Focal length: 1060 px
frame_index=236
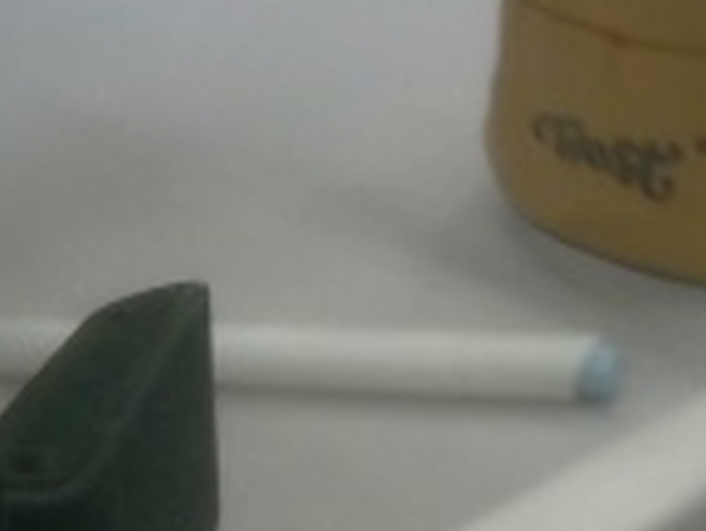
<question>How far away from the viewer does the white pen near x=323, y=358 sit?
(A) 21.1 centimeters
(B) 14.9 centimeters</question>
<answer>A</answer>
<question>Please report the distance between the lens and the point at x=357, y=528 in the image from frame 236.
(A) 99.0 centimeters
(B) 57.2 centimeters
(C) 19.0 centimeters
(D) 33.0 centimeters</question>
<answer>C</answer>
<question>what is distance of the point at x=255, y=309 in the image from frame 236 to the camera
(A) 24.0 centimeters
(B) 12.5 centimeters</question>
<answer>A</answer>
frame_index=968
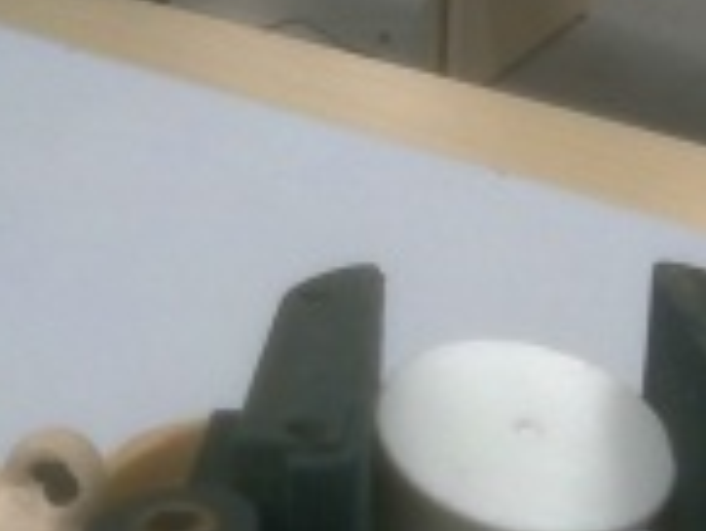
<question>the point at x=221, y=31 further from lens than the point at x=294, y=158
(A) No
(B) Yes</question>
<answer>B</answer>
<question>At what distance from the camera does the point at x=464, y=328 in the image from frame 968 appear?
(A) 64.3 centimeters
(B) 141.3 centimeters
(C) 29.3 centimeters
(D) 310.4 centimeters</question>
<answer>C</answer>
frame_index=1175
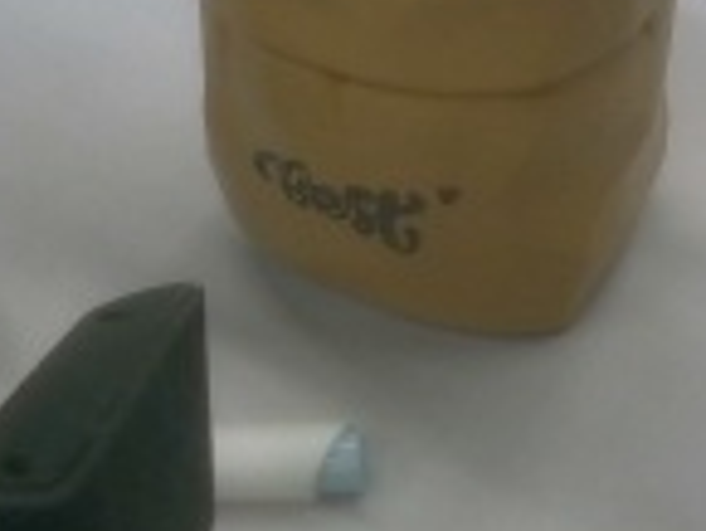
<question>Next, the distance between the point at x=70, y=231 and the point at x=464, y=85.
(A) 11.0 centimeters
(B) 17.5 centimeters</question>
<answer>A</answer>
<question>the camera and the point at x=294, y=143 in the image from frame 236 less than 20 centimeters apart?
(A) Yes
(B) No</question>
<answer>B</answer>
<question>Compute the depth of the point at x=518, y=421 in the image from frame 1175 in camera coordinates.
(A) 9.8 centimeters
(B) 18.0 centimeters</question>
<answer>B</answer>
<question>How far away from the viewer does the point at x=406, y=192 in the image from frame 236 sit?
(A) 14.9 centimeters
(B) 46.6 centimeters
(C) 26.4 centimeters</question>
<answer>C</answer>
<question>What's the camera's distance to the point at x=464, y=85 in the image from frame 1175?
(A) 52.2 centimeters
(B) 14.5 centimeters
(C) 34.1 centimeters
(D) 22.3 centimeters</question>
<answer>B</answer>
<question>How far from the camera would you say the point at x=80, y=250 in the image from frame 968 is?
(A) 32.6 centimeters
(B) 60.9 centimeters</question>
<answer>A</answer>
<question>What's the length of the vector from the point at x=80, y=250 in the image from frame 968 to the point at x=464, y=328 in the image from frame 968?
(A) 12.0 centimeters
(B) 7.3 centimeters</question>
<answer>A</answer>
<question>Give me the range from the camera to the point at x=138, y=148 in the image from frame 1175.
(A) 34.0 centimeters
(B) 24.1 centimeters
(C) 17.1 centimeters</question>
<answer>B</answer>
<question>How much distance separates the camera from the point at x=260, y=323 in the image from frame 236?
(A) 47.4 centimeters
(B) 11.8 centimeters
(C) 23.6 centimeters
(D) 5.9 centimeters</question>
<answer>C</answer>
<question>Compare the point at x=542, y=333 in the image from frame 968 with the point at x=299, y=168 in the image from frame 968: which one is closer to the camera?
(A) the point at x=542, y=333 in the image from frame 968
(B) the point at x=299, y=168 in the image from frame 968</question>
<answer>A</answer>
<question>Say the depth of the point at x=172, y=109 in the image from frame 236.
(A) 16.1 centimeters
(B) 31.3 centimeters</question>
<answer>B</answer>
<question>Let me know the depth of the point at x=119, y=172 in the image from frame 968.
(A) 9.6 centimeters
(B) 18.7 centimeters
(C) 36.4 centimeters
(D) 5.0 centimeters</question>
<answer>C</answer>
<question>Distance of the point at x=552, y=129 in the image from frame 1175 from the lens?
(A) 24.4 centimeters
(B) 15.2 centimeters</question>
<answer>B</answer>
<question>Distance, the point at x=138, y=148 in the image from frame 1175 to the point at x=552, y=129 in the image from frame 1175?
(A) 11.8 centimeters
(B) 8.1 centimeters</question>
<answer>A</answer>
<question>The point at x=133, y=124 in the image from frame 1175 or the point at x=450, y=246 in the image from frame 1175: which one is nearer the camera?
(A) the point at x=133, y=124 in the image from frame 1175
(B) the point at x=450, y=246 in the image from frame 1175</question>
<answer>B</answer>
